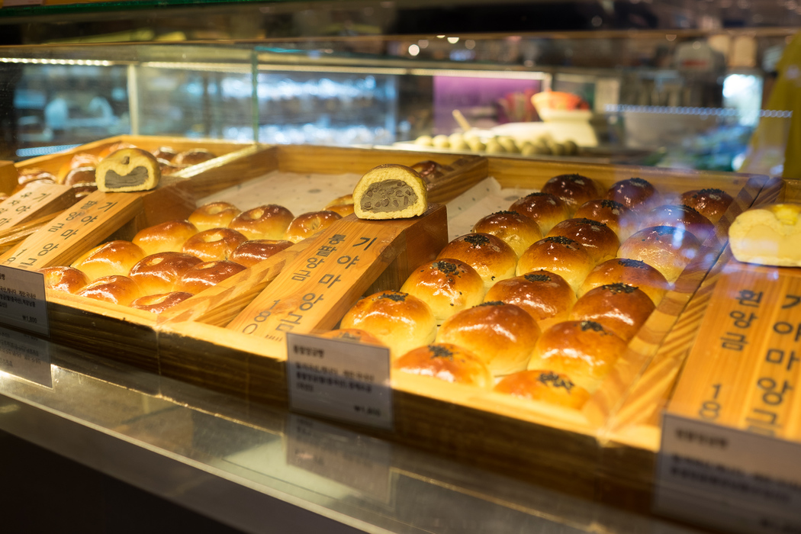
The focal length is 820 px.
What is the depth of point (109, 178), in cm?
100.7
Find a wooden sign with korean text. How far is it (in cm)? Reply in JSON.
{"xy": [336, 274], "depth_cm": 73.1}
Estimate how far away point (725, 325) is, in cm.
56.9
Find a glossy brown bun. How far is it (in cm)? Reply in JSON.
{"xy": [493, 335], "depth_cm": 65.1}
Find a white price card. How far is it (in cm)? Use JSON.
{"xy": [339, 379], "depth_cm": 58.6}
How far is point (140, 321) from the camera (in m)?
0.686
